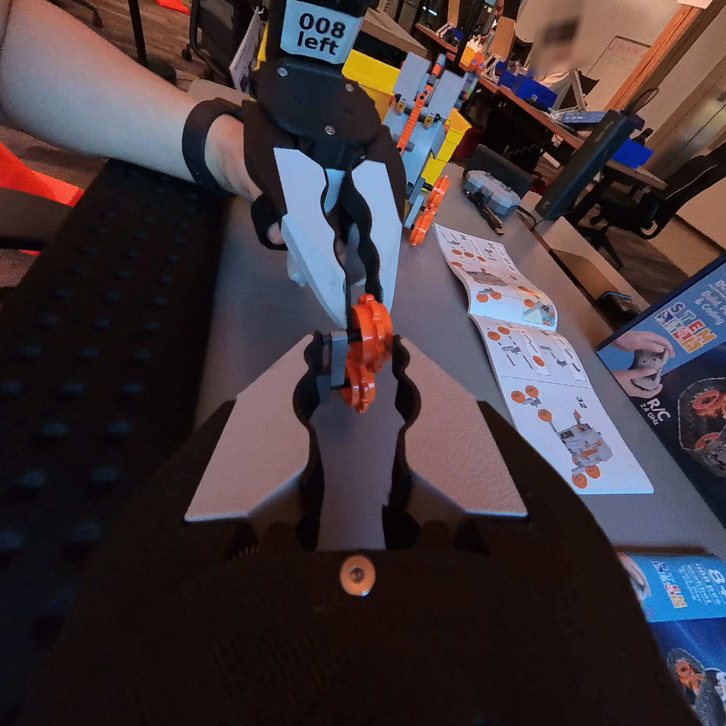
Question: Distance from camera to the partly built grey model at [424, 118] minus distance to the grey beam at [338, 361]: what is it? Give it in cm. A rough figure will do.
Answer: approx. 16 cm

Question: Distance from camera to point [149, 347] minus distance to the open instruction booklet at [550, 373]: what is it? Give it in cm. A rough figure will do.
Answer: approx. -14 cm

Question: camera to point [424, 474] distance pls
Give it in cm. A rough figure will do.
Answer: approx. 7 cm

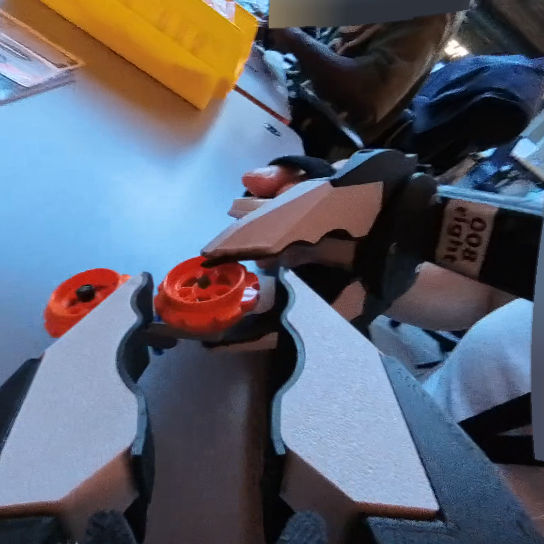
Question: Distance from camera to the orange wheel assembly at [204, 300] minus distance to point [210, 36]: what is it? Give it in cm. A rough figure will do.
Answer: approx. -34 cm

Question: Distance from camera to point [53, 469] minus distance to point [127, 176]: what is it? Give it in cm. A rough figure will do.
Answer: approx. -26 cm

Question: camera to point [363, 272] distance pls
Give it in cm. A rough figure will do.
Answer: approx. 23 cm

